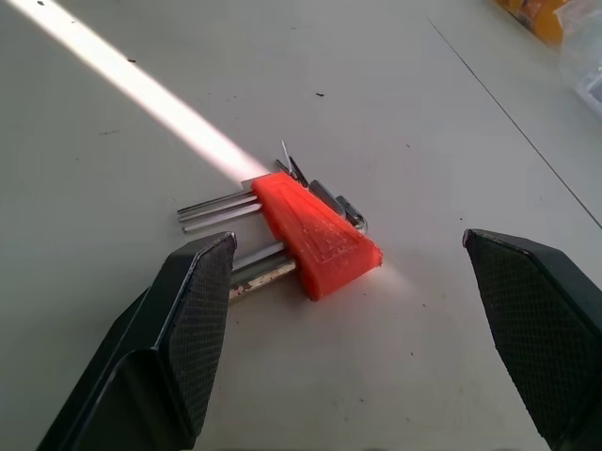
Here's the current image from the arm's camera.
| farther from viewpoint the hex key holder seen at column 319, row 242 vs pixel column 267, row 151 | Pixel column 267, row 151. |
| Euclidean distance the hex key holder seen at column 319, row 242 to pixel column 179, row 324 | 0.06m. |
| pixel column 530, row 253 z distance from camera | 0.07m. |
